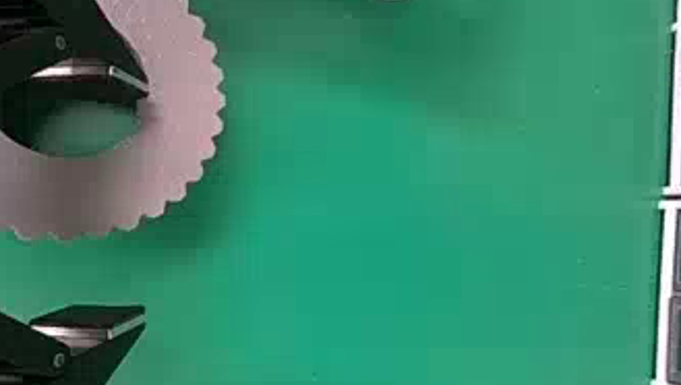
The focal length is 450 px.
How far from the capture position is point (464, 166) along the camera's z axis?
29.6cm

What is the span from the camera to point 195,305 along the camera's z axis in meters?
0.209

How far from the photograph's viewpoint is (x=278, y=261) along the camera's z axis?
230 millimetres

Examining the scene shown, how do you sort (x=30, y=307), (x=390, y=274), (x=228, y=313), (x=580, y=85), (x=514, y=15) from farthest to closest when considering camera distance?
(x=580, y=85) > (x=514, y=15) > (x=390, y=274) > (x=228, y=313) > (x=30, y=307)

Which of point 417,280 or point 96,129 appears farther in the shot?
point 417,280

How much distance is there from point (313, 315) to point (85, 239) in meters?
0.115

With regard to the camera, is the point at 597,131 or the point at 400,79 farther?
the point at 597,131

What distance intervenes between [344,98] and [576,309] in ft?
0.813

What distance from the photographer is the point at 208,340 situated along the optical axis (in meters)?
0.211

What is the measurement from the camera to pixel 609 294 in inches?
14.38

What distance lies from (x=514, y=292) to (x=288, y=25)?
0.755ft

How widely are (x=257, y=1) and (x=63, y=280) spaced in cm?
16.3

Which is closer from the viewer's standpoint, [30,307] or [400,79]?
[30,307]

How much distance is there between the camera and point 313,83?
0.247 metres

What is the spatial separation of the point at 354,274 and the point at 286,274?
41mm

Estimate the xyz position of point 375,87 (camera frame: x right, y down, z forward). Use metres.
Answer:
(0.021, -0.062, 0.266)

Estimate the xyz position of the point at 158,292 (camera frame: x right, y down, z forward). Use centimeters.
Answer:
(-8.3, 4.6, 20.2)

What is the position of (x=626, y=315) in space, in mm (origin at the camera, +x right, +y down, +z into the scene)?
(243, 105, 375)

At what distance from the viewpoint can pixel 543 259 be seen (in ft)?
1.077

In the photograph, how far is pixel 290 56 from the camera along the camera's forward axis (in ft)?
0.792

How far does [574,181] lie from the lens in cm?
35.1

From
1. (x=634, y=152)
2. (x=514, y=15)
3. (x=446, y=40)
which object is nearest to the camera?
(x=446, y=40)
